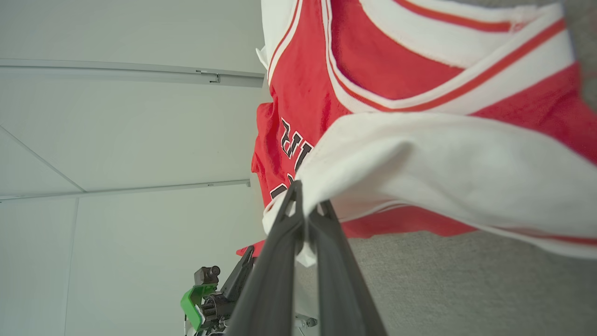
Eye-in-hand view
From this vantage point, how far off is the surface at (216, 208), in m? Round it. Answer in JSON.
Answer: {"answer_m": 1.41}
Depth to the surface at (267, 143), please. Give it in m. Round it. Answer in JSON.
Answer: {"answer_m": 0.30}
What depth does the camera see the surface at (493, 94) at, in m? Round it. Answer in JSON.
Answer: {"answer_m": 0.09}
